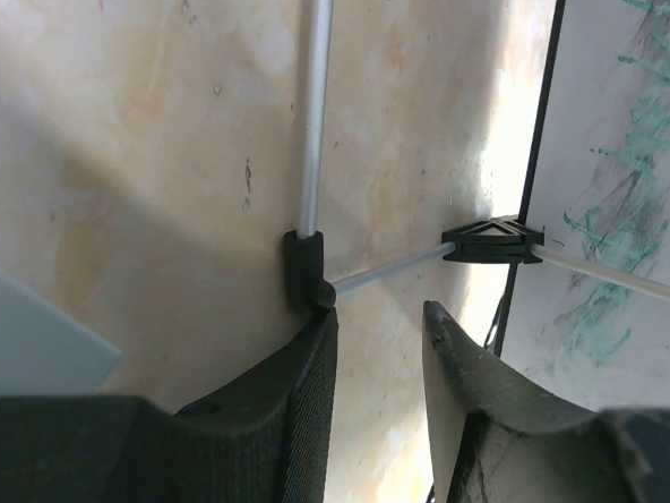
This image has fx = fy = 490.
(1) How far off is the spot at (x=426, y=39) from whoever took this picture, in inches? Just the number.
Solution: 6.6
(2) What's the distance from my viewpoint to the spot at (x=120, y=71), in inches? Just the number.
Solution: 3.4
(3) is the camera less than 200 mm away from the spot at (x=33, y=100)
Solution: yes
